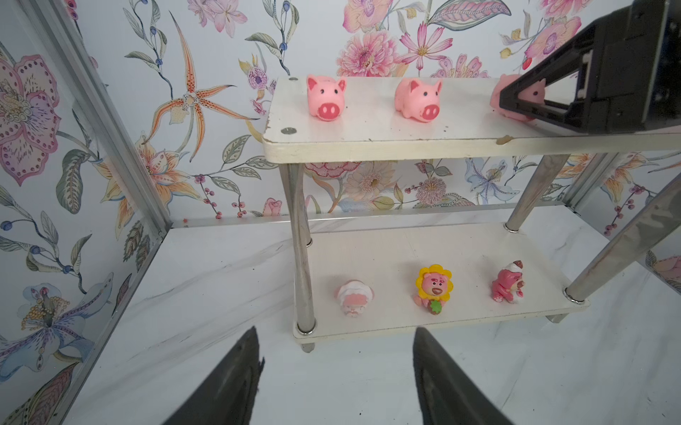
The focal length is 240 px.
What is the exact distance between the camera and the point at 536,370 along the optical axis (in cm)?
38.3

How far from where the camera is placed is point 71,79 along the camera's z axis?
397 mm

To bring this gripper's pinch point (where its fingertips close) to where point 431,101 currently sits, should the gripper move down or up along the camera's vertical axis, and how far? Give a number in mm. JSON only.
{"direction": "up", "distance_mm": 131}

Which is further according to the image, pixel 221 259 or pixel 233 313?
pixel 221 259

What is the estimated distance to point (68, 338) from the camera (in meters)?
0.388

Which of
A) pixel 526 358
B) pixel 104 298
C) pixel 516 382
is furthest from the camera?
pixel 104 298

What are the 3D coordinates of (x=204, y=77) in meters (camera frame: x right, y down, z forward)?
(-0.252, -0.230, 0.453)

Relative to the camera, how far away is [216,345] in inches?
15.52

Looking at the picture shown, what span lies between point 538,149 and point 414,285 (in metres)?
0.282

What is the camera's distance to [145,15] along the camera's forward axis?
0.389 meters

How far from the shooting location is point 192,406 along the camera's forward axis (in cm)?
6.1

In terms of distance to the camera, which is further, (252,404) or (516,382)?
(516,382)

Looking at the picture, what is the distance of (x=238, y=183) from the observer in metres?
0.595

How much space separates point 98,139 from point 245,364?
1.940 ft

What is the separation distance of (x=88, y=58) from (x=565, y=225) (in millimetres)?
1111

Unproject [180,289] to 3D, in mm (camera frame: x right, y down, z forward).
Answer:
(-305, 151, 465)

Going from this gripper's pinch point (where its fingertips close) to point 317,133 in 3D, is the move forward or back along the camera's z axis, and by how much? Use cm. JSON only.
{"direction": "forward", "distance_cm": 8.5}

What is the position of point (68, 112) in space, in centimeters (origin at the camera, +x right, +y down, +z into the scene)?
(-45.3, -15.0, 40.1)

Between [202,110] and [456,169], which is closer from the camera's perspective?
[202,110]

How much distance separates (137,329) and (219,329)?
13.7 cm

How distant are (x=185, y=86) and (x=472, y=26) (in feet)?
1.853

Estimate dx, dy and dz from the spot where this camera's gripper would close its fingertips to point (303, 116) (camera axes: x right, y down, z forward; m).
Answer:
(-0.029, -0.123, 0.109)

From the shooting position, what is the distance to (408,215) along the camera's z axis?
26.51 inches

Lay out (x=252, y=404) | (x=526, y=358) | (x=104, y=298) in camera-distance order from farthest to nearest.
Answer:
(x=104, y=298) > (x=526, y=358) > (x=252, y=404)

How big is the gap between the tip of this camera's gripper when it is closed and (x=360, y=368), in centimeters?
34.1

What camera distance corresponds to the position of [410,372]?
37.6cm

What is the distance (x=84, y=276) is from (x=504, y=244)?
2.624 ft
